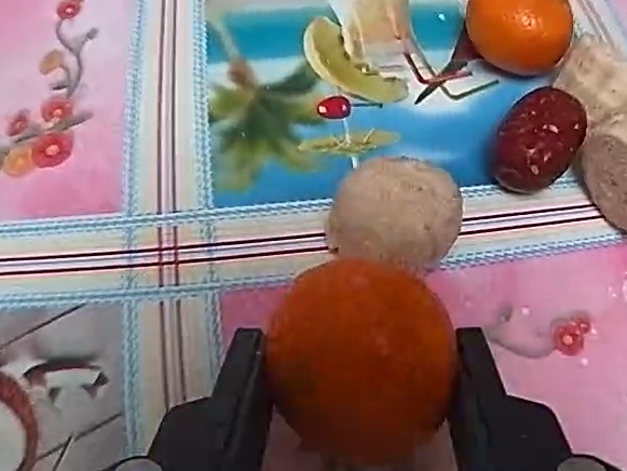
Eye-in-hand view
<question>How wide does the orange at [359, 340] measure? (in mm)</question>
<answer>It measures about 32 millimetres.</answer>
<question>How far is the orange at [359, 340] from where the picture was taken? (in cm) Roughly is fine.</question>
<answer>It's about 10 centimetres away.</answer>
